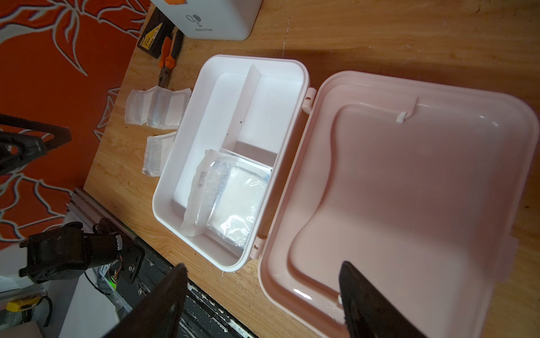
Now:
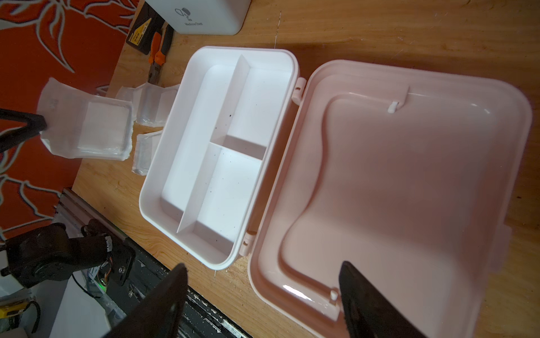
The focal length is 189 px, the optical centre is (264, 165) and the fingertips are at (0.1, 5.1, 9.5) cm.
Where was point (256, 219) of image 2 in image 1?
[267, 223]
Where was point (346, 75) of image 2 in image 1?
[355, 86]
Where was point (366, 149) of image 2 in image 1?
[374, 156]
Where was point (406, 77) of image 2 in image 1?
[414, 89]
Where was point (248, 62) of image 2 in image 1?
[258, 71]
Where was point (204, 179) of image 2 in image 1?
[215, 184]
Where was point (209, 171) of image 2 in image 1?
[220, 176]
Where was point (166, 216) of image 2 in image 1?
[177, 218]
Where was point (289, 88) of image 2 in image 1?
[299, 97]
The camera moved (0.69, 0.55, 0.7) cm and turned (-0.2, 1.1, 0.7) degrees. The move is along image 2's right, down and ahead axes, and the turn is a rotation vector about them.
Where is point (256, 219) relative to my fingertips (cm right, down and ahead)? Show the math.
Match in image 1: (267, 223)
Lens distortion: small
Corrected for the turn = (267, 223) rotated by (0.2, -1.1, -0.7) degrees = (264, 222)
Disparity in x = 264 - 256 = 8 px, too small to triangulate
Depth ≈ 19.4 cm
Right of the camera ≈ -0.8 cm
Down from the camera ≈ 5.2 cm
From the fingertips = (right, down, depth) - fingertips = (-0.8, 5.2, 19.4) - (0.1, 5.1, 9.5) = (-0.9, 0.1, 9.9) cm
Would the fingertips close on that exact spot? no
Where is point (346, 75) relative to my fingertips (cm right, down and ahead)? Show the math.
Match in image 1: (355, 86)
Lens distortion: small, but non-square pixels can throw off triangulation
Depth ≈ 18.0 cm
Right of the camera ≈ 7.8 cm
Down from the camera ≈ -7.9 cm
From the fingertips = (right, down, depth) - fingertips = (7.8, -7.9, 18.0) - (0.1, 5.1, 9.5) = (7.7, -13.0, 8.5) cm
Would the fingertips close on that exact spot? no
